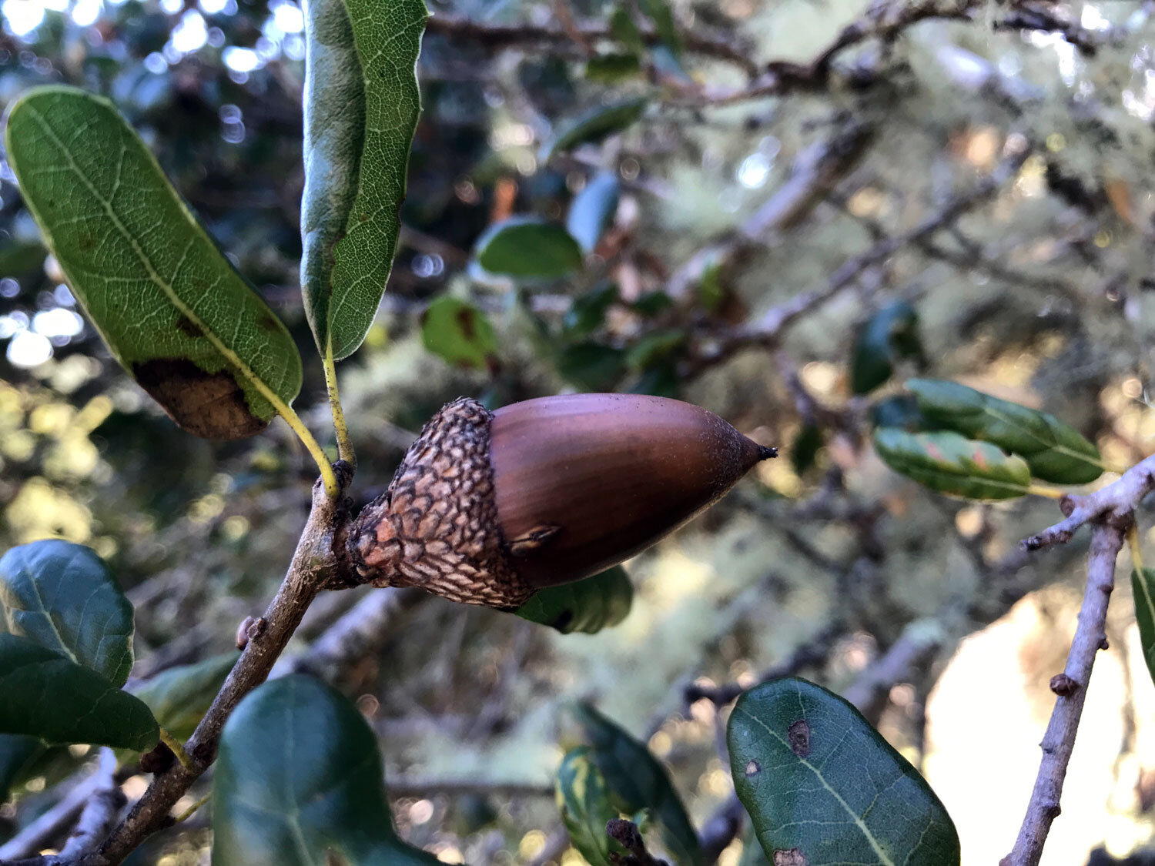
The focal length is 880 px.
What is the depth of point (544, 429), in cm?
6.5
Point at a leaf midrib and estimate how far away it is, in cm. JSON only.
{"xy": [148, 261], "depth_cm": 6.1}
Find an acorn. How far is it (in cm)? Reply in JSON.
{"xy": [544, 494], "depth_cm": 6.4}
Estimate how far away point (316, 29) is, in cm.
6.3
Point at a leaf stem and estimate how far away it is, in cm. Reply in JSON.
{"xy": [336, 408], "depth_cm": 6.4}
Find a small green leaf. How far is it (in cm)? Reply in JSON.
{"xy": [1011, 429], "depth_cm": 8.5}
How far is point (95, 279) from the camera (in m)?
0.060
